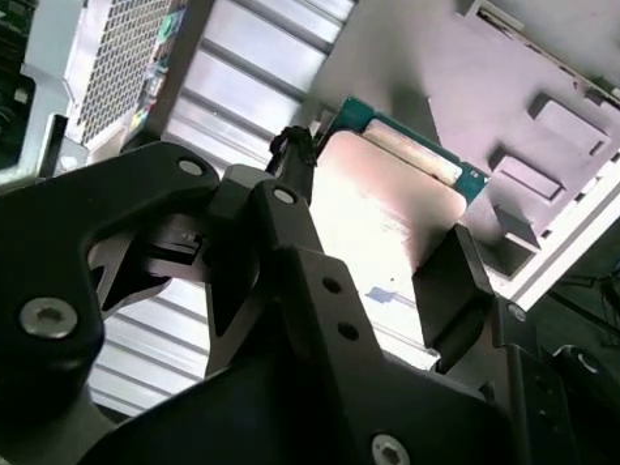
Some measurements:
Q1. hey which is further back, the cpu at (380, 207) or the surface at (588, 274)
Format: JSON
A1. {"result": "surface at (588, 274)"}

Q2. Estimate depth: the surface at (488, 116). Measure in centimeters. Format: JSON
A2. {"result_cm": 36.8}

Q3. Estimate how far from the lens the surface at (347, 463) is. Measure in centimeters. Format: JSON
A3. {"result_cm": 6.1}

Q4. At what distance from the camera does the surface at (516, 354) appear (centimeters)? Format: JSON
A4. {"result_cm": 9.9}

